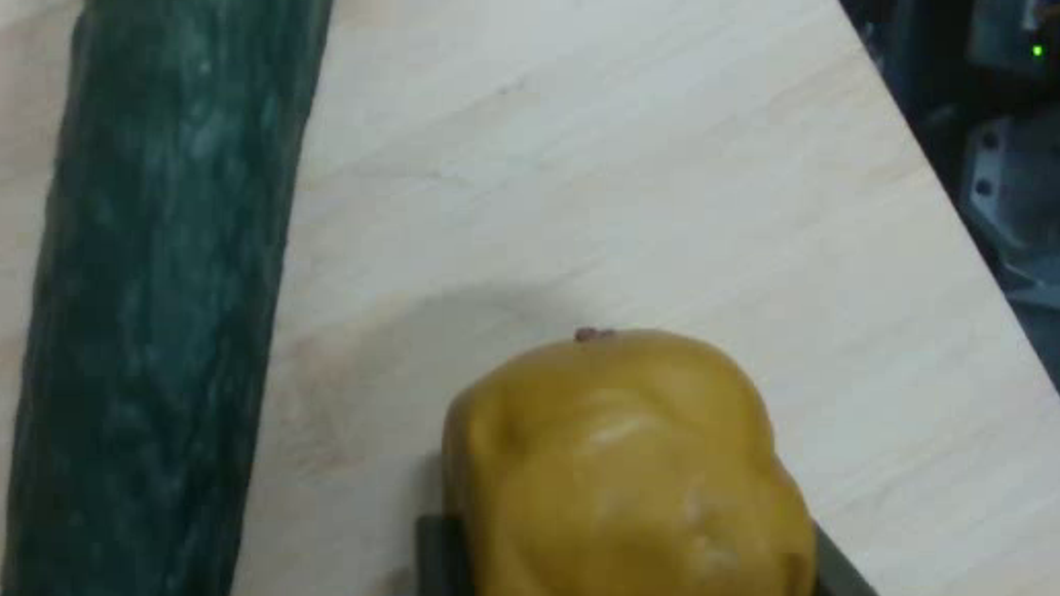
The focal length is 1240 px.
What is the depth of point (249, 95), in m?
0.19
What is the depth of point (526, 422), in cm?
16.4
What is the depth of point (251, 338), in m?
0.19
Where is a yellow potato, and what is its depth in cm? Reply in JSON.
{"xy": [639, 562], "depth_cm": 15.1}
